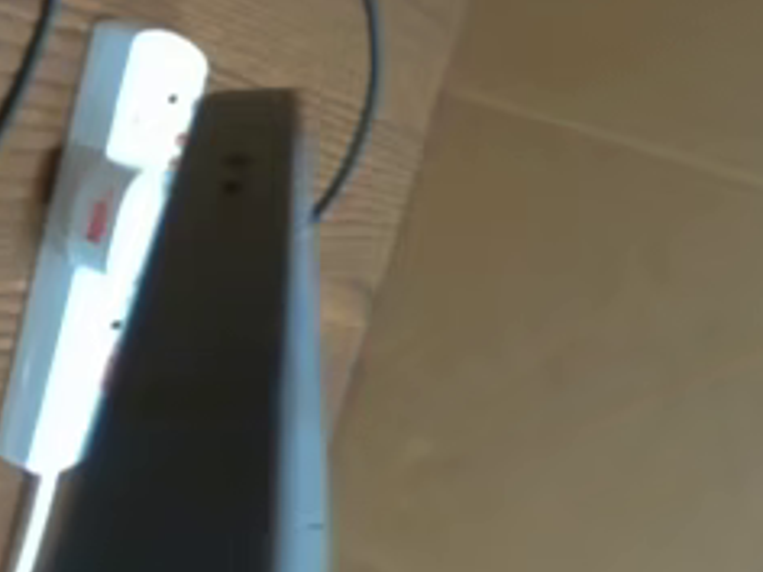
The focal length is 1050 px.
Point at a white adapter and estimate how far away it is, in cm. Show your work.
Location: (147, 66)
Edge pixels: (40, 476), (155, 29)
Span in pixels = sqrt((155 - 40)**2 + (476 - 29)**2) = 462 px
Physical span ~ 21.0 cm
Depth = focal length * physical span / span in pixels = 1050 * 21.0 / 462 = 47.7 cm
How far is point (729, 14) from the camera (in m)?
0.734
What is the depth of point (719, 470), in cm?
73.7
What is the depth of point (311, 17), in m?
0.611
